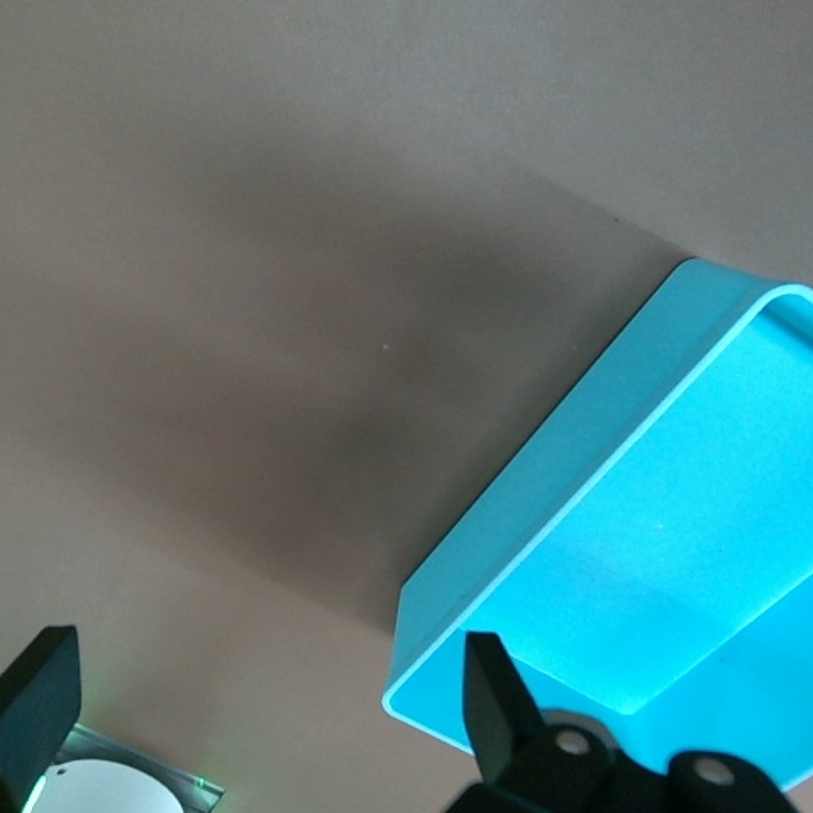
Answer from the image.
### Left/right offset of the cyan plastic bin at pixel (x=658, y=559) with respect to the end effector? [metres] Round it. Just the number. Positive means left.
-0.25

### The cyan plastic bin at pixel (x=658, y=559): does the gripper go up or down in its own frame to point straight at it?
down

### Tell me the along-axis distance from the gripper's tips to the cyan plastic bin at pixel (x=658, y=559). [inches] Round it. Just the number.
11

